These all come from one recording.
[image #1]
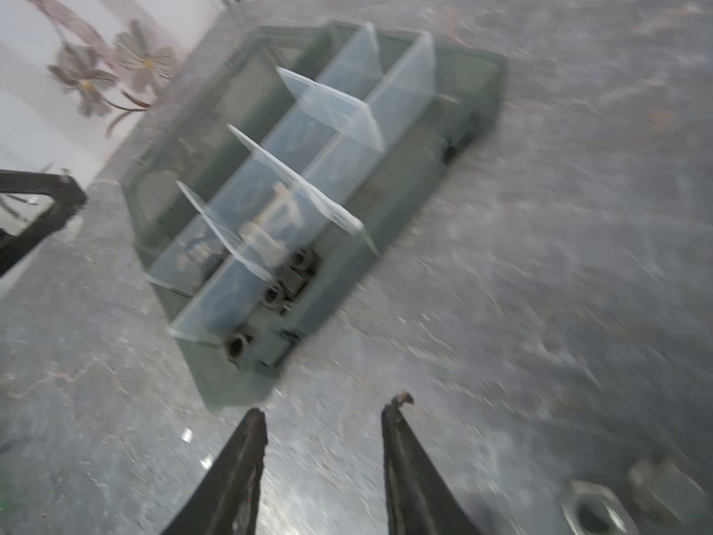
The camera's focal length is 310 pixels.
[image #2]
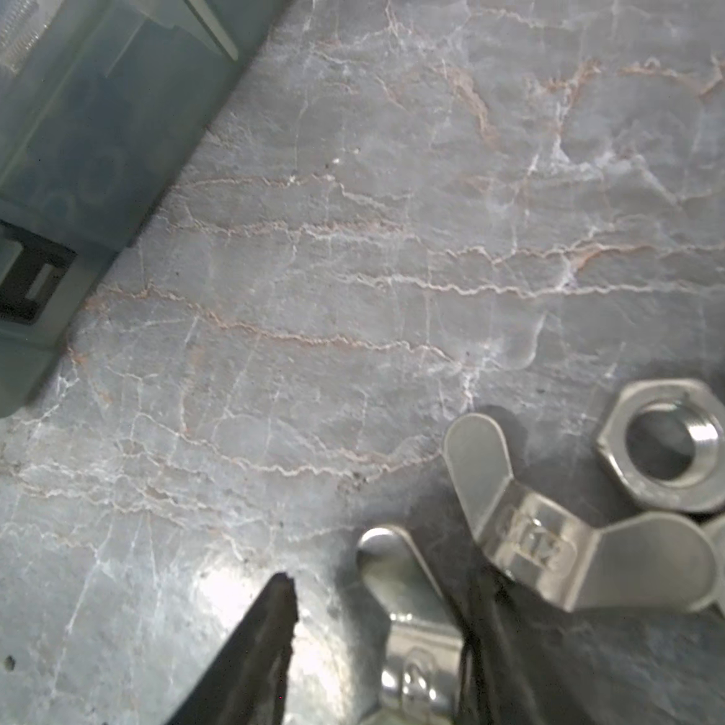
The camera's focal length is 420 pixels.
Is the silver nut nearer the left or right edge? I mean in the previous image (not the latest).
right
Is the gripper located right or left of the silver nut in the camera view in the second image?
left
